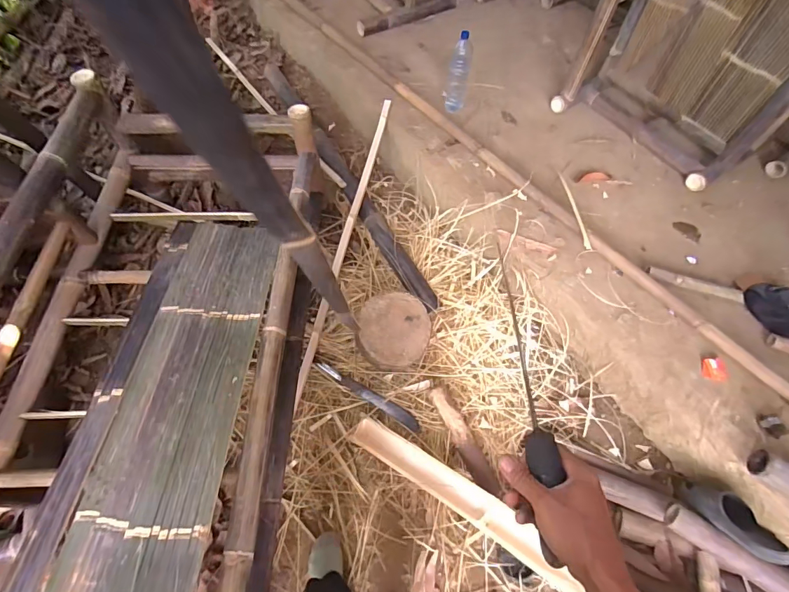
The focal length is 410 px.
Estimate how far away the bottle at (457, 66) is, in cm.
172.3
